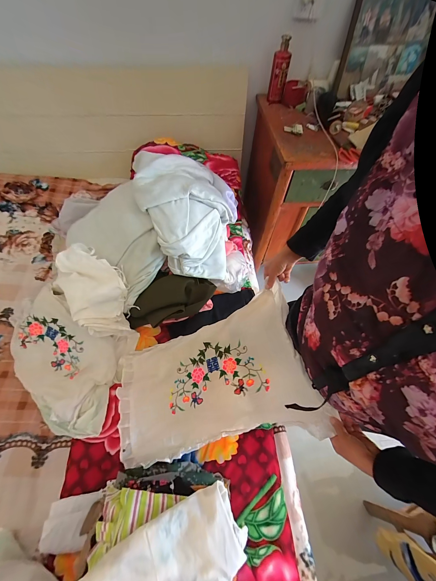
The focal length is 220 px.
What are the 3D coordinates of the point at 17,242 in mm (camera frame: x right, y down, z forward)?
(-1010, -242, 1125)

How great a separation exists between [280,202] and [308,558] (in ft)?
4.086

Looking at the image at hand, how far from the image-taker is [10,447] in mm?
712

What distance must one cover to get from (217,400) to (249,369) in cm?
13.4

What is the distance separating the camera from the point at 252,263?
1.133 meters

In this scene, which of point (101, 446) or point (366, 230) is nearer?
point (366, 230)

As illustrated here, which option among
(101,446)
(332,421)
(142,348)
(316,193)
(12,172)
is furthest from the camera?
(12,172)

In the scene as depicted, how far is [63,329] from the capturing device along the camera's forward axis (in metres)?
0.779

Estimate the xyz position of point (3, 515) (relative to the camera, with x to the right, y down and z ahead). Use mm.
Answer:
(-604, 634, 631)

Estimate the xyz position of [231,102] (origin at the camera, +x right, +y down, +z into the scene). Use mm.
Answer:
(68, -919, 1095)

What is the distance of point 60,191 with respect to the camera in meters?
1.304

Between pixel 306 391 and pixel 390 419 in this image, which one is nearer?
pixel 390 419

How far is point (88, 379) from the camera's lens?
2.507 ft

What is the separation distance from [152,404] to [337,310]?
66.7cm

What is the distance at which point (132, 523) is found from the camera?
0.443 m

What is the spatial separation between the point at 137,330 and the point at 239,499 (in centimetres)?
62.1

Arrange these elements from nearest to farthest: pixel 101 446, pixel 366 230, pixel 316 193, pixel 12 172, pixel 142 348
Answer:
1. pixel 366 230
2. pixel 101 446
3. pixel 142 348
4. pixel 316 193
5. pixel 12 172

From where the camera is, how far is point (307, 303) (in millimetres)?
495

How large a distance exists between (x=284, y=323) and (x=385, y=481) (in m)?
0.347

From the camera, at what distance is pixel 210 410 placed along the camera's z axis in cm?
66.9

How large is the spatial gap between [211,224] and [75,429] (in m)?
0.831

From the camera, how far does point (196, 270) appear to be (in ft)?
2.735

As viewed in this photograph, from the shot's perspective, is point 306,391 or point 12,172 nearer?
point 306,391
